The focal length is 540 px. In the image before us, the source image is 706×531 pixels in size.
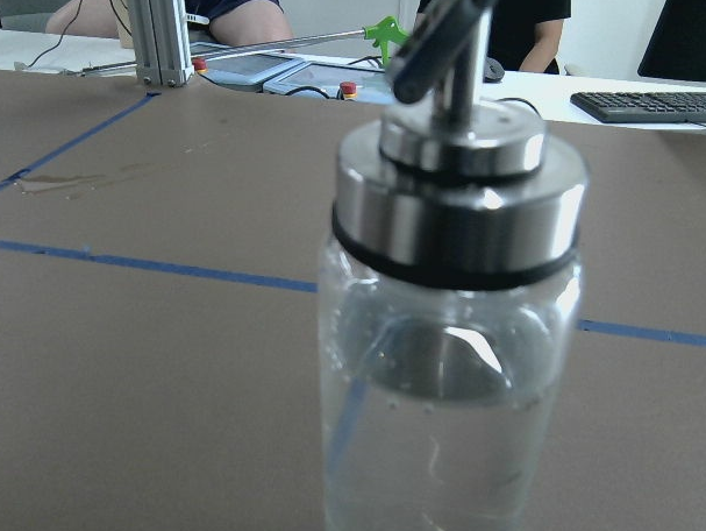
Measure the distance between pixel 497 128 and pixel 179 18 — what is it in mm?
657

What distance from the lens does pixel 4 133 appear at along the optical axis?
0.55 metres

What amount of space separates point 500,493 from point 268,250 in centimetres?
28.1

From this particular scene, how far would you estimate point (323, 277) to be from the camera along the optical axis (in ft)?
0.38

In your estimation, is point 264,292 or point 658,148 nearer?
point 264,292

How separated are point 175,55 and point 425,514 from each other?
2.187ft

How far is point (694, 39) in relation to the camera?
26.69 inches

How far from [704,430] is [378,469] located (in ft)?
0.72

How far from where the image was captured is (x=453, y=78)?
0.323 ft

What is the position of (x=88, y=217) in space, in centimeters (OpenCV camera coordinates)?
(-20.3, -3.7, 41.6)

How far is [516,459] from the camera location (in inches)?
4.91

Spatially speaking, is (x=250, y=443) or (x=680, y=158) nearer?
(x=250, y=443)

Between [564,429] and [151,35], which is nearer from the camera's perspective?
[564,429]

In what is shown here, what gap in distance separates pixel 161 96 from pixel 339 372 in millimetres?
646

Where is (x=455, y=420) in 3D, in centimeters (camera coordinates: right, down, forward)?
(2.1, 3.2, 11.1)

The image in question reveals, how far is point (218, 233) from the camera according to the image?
1.323 feet

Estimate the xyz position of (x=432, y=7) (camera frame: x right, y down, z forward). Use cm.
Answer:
(1.4, -4.6, 9.5)

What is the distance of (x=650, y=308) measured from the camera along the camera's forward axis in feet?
1.13

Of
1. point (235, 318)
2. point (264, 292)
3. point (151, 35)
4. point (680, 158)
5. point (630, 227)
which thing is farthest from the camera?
point (151, 35)

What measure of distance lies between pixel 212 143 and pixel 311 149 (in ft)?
0.33

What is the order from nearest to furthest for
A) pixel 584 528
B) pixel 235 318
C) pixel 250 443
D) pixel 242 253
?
pixel 584 528 < pixel 250 443 < pixel 235 318 < pixel 242 253

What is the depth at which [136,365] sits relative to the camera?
0.29 meters

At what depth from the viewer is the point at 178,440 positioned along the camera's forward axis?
0.810ft
